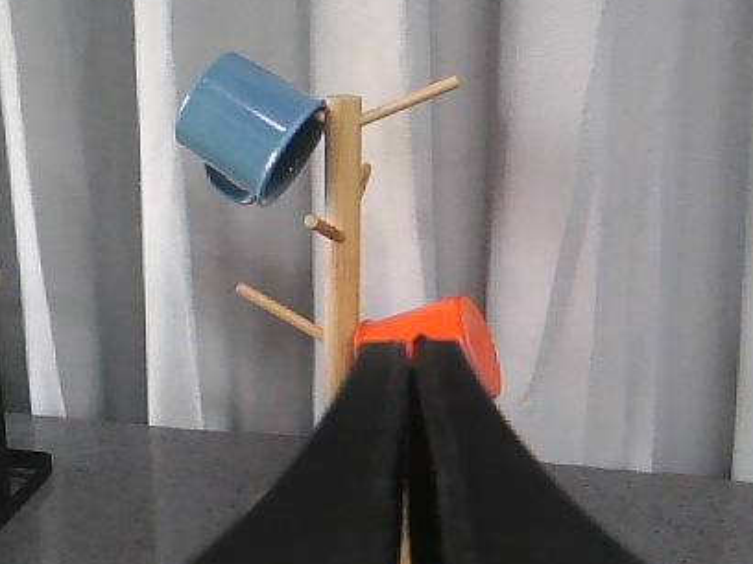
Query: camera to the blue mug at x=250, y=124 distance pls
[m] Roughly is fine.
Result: 0.54 metres
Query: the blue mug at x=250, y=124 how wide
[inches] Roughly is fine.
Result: 3 inches
